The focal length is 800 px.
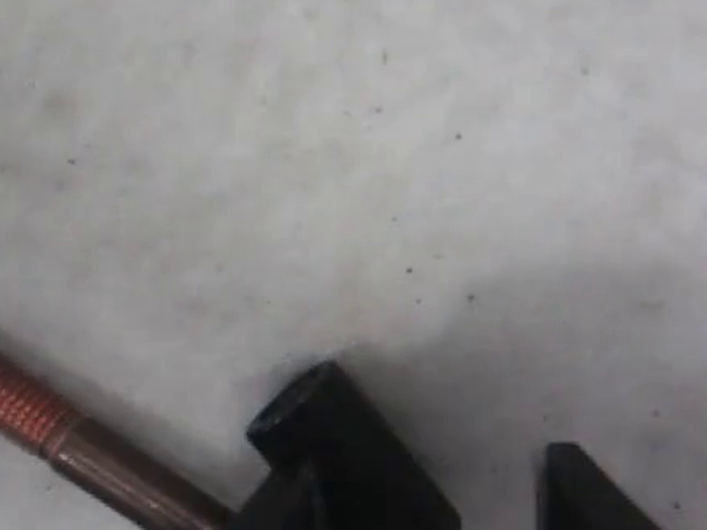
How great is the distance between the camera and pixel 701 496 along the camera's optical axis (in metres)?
0.133

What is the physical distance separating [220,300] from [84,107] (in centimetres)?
3.5

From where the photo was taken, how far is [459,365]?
0.427 feet

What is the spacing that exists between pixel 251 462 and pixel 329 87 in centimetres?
6.4

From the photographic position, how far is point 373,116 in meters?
0.120

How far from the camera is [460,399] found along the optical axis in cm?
13.2

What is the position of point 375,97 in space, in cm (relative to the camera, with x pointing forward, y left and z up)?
(11.9, -0.3, 2.5)

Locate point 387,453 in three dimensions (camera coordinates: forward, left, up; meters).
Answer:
(0.123, -0.005, -0.029)

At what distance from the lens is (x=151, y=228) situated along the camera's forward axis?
0.419 ft

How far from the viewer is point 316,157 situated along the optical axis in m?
0.122

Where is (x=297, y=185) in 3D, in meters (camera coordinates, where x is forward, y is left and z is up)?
(0.124, 0.009, 0.012)

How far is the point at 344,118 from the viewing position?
120mm

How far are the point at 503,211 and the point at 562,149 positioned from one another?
0.013m

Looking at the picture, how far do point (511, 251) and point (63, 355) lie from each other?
0.245 feet

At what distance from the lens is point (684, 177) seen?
0.118 m

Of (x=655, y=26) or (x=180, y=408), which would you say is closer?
(x=655, y=26)

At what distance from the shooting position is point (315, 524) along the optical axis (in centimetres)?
11.0

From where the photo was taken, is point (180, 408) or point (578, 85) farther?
point (180, 408)
